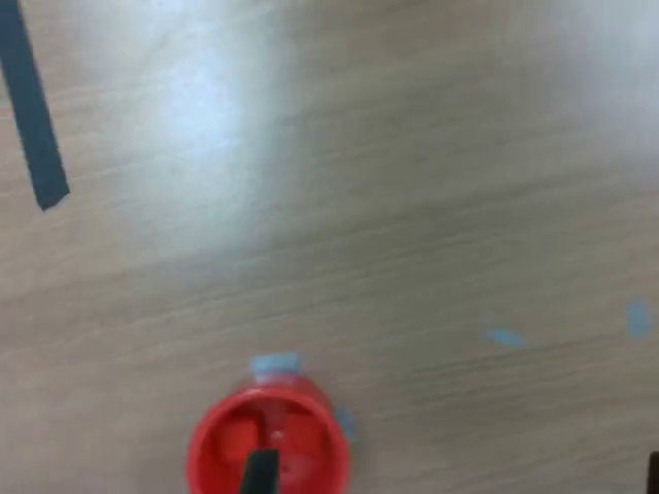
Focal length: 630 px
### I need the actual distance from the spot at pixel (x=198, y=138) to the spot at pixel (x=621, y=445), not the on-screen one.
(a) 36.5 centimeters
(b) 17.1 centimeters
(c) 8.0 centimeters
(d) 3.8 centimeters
a

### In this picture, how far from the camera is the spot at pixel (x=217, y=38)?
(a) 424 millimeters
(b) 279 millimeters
a

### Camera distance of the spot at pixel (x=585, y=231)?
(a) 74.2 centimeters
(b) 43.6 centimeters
b

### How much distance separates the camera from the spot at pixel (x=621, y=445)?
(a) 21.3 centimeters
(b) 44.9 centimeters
b

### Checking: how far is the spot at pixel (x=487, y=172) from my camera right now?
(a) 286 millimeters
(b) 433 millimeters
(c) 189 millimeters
b

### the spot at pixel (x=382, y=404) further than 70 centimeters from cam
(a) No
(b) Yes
a

